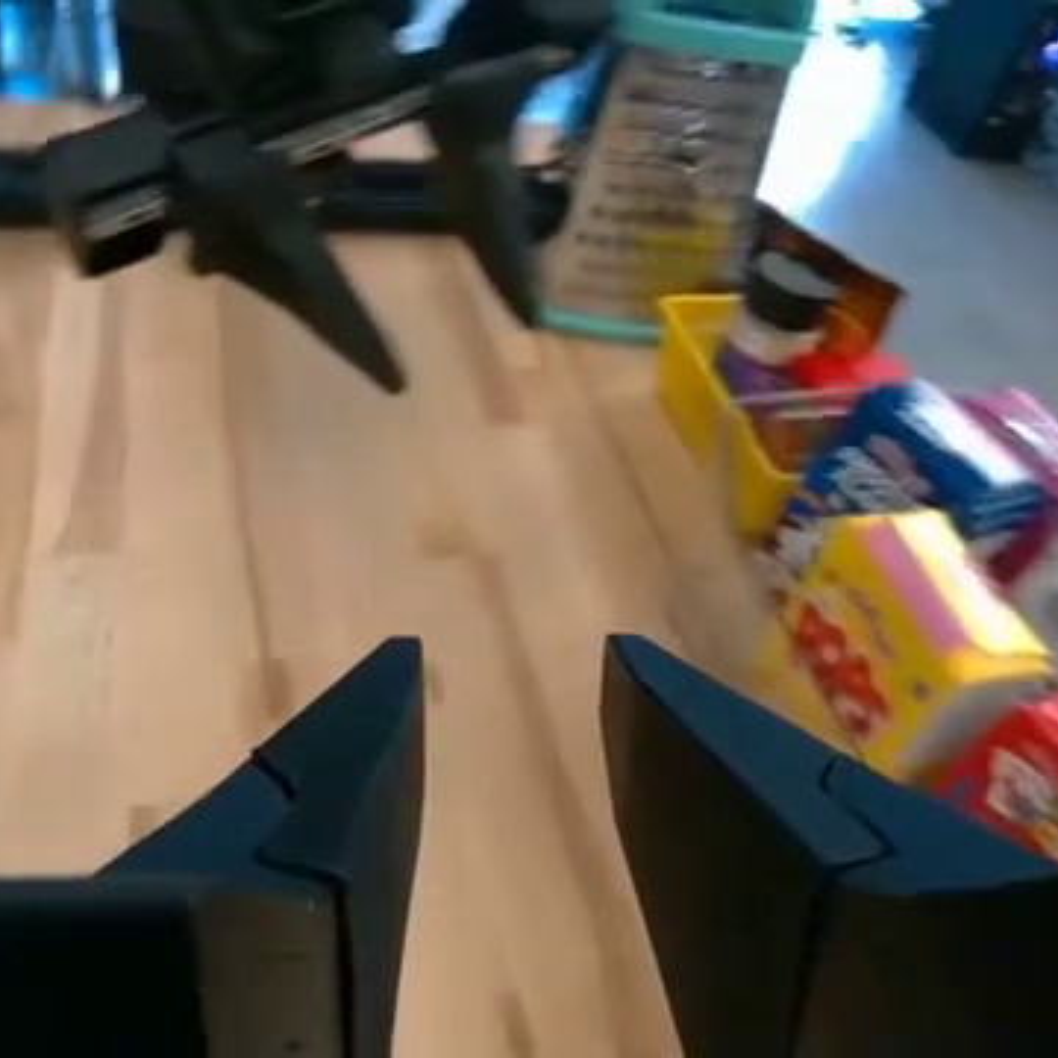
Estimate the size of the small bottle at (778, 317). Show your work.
Actual span ≈ 7.2 cm
Endpoints: (748, 396), (800, 262)
Apparent span = sqrt((800 - 748)^2 + (396 - 262)^2) = 144 px
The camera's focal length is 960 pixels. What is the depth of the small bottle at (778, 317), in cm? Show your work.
Depth = focal length * actual span / apparent span = 960 * 7.2 / 144 = 48.0 cm
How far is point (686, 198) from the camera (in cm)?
57.1
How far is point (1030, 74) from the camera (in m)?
3.004
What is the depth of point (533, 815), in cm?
38.5
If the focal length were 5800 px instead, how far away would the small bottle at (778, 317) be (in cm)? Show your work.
Depth = focal length * actual span / apparent span = 5800 * 7.2 / 144 = 290.0 cm
